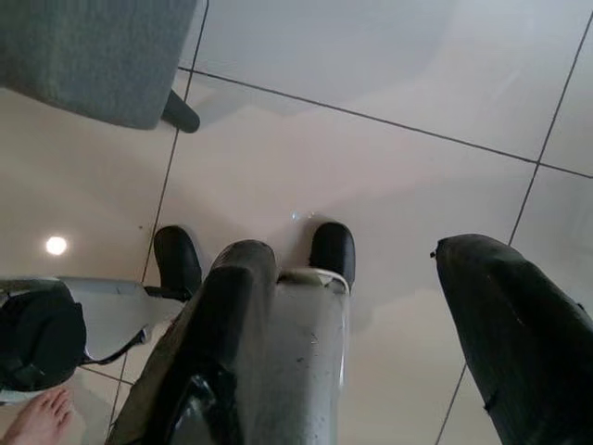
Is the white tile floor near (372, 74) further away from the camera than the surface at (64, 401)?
Nope

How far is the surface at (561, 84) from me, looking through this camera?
54.4 centimetres

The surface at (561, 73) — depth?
54.3 centimetres

